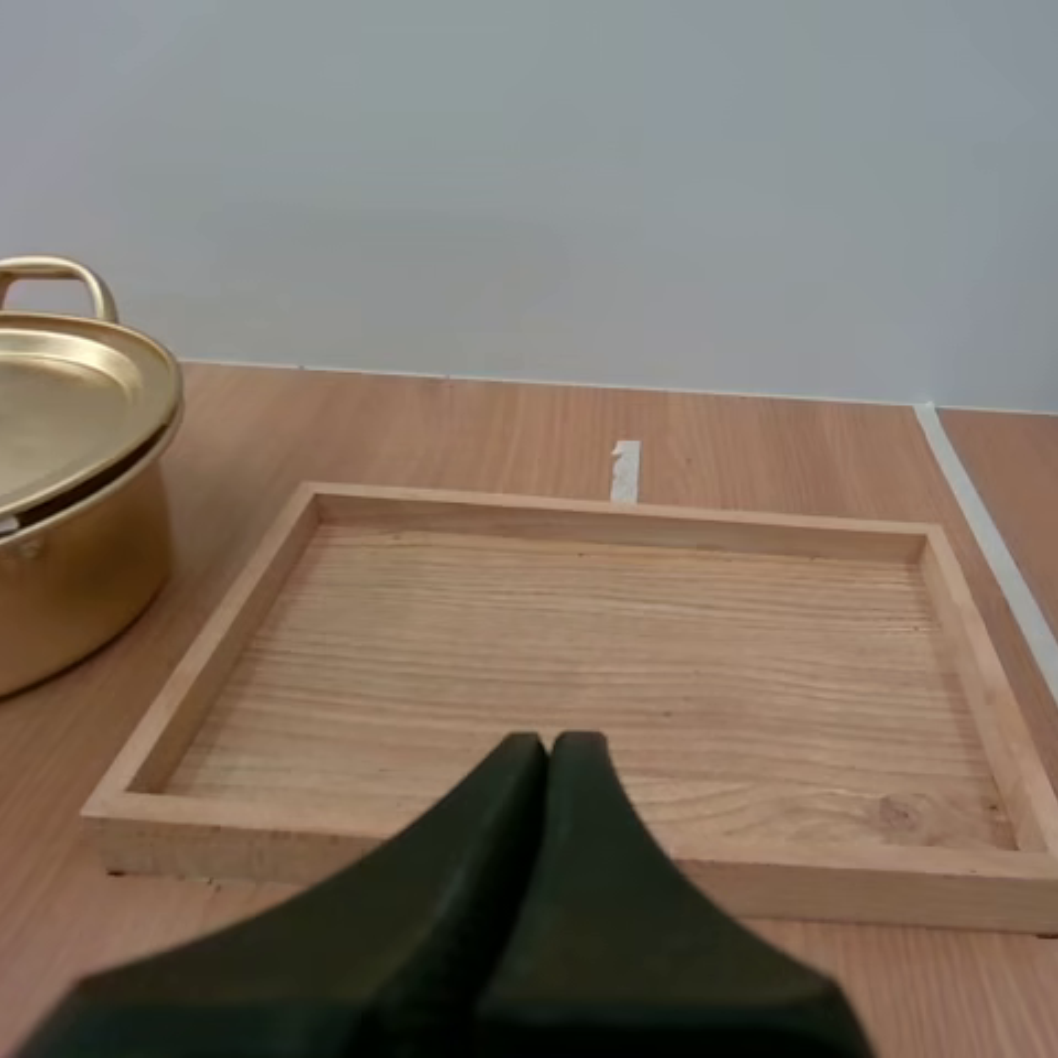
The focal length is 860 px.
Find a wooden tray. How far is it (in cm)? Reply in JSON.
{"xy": [792, 684], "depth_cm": 29.0}
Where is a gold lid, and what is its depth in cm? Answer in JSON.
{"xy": [49, 397], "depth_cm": 29.0}
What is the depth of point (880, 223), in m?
0.419
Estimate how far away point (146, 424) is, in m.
0.271
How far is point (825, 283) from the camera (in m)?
0.440
